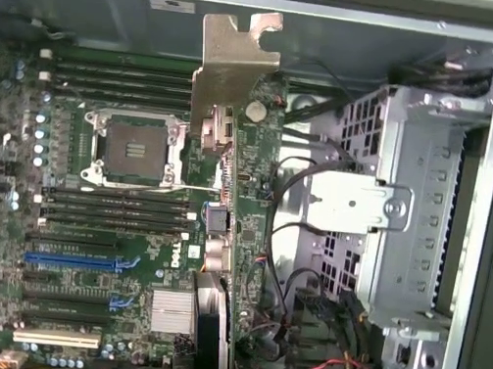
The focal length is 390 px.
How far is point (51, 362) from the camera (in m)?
0.399
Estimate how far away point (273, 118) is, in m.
0.383
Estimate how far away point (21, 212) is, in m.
0.384
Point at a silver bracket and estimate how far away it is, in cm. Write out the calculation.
Location: (349, 203)
Edge pixels: (309, 196), (408, 213)
Apparent span = sqrt((408 - 309)^2 + (213 - 196)^2) = 100 px
Real span: about 8.6 cm
Distance from the camera = focal length * real span / apparent span = 390 * 8.6 / 100 = 33.5 cm
